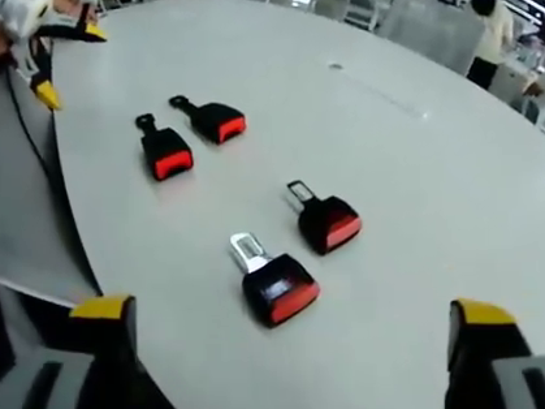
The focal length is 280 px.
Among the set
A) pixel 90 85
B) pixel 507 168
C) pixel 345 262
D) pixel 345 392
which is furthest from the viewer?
pixel 90 85

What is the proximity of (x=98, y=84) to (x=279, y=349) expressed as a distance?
0.57m

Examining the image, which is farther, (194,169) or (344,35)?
(344,35)

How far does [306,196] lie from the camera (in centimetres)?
29.7

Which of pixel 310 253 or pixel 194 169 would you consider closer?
pixel 310 253

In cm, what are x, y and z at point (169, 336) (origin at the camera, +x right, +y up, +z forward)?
(-8.1, -10.5, 18.9)

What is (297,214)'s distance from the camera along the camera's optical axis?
0.28m

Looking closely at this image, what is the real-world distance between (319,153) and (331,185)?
5.9cm

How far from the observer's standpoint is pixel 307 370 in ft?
0.60

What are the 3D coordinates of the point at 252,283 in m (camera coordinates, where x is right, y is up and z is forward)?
(-0.015, -0.061, 0.209)

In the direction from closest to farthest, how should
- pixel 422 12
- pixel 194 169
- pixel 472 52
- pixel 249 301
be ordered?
1. pixel 249 301
2. pixel 194 169
3. pixel 472 52
4. pixel 422 12

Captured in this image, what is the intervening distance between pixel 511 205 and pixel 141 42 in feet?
3.17

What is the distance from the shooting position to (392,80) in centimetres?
58.0

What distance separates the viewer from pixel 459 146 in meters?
0.42

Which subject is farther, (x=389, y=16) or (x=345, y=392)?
(x=389, y=16)

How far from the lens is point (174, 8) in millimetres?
1039

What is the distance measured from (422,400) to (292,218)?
0.22 metres

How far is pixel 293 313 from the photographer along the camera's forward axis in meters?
0.21

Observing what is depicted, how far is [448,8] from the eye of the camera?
2.468 ft

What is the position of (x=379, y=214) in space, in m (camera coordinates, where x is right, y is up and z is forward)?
(0.119, -0.012, 0.293)

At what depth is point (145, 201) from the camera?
274mm

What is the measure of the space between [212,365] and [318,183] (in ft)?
0.73

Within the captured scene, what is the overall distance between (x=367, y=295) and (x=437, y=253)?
0.10 meters
